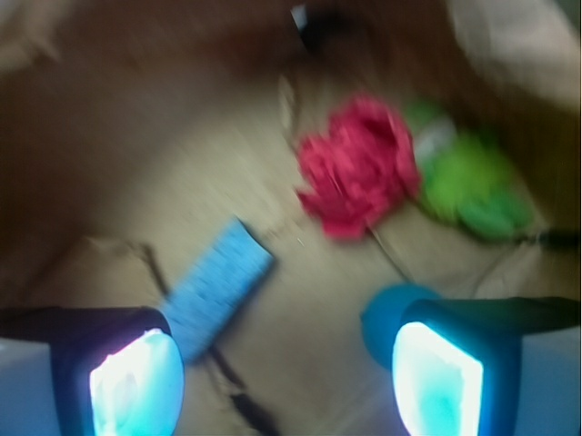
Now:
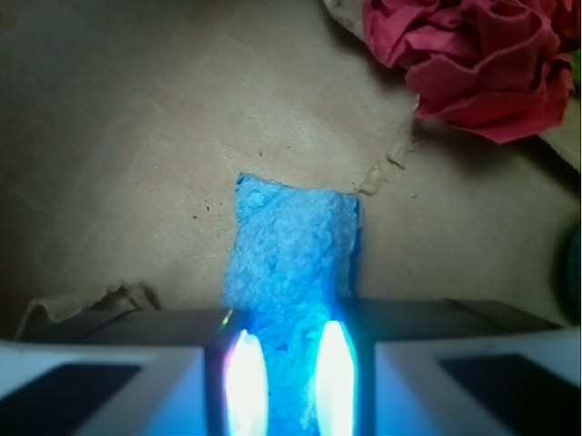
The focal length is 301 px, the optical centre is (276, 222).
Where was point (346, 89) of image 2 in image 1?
[286, 174]
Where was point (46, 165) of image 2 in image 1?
[120, 170]
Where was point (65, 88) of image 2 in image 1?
[140, 133]
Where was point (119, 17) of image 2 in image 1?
[177, 102]
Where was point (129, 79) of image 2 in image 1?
[174, 136]
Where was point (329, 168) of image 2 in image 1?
[261, 215]
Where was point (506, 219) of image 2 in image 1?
[347, 272]
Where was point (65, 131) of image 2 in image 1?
[134, 155]
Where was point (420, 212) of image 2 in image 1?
[300, 252]
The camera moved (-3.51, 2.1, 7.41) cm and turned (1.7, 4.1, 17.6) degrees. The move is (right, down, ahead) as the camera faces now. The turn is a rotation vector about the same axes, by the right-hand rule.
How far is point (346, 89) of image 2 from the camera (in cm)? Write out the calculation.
Same point in image 1: (286, 174)
Lens distortion: small
Corrected for the turn = (286, 174) rotated by (-1.7, -4.1, -17.6) degrees = (251, 185)
Parallax in y = 185 - 89 = 96 px
Pixels from centre = 185 - 222 = -37 px
Depth = (focal length × move down - pixels from centre × move ahead) / parallax = (301 × 2.1 - (-37) × 7.41) / 96 = (632.1 - (-274.17)) / 96 = 906.27 / 96 = 9.4 cm
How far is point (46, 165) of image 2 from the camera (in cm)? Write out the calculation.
Same point in image 1: (120, 170)
Lens distortion: too large to triangulate
Depth ≈ 8.1 cm
